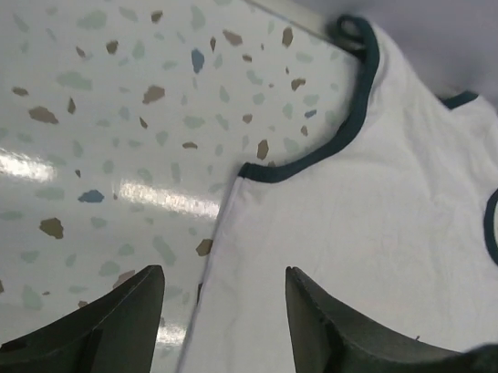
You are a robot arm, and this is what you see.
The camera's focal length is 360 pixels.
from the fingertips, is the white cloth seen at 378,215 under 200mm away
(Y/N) N.
